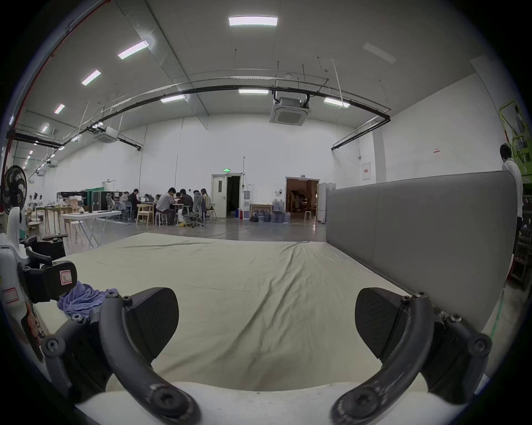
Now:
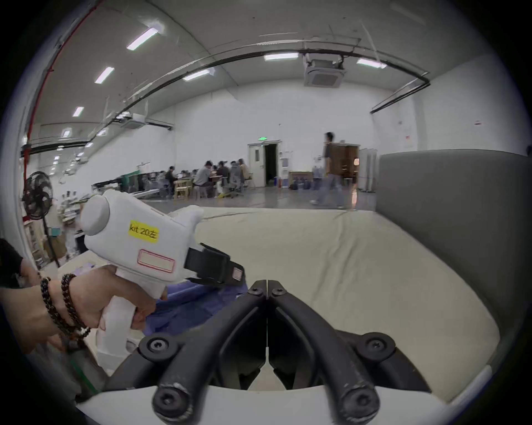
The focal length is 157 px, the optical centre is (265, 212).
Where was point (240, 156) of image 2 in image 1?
[203, 186]
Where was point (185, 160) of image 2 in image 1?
[149, 184]
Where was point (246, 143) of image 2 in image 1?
[210, 173]
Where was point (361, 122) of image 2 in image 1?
[322, 158]
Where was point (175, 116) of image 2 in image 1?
[146, 137]
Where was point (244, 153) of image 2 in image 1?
[207, 184]
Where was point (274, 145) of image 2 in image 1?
[237, 177]
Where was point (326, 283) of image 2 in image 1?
[266, 306]
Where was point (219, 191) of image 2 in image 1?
[180, 219]
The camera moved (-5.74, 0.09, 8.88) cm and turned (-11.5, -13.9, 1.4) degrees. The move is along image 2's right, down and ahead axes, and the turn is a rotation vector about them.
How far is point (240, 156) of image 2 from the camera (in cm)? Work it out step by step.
Match in image 1: (203, 186)
Lens distortion: small
With the camera's turn undone = (203, 186) rotated by (11.5, 13.9, -1.4) degrees = (241, 156)
Shift in x = 241 - 240 = 1 px, too small to triangulate
Depth by eye ≈ 703.6 cm
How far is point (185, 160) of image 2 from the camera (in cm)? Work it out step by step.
Match in image 1: (149, 184)
Lens distortion: too large to triangulate
Depth by eye ≈ 751.0 cm
